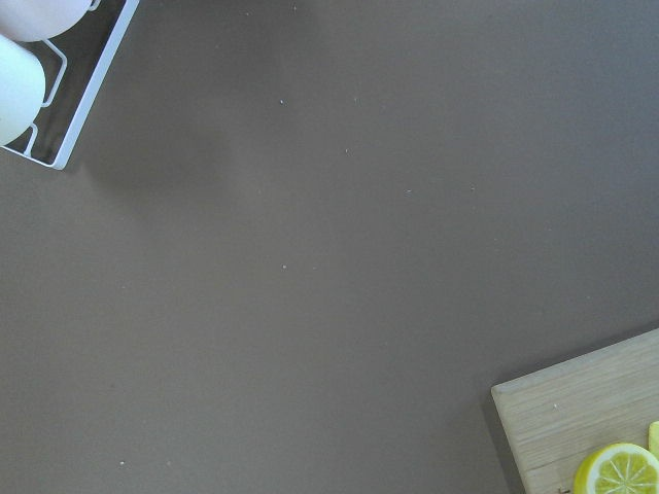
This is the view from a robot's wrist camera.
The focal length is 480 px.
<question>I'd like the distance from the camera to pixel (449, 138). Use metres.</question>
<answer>Roughly 0.394m</answer>
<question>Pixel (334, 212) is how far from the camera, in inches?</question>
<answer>Roughly 15.5in</answer>
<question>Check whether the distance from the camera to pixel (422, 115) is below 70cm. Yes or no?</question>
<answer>Yes</answer>
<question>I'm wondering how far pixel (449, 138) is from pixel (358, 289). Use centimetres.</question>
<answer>Roughly 14.5cm</answer>
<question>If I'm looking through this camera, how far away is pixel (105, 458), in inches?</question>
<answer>Roughly 15.5in</answer>
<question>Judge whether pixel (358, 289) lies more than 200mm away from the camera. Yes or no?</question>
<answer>Yes</answer>
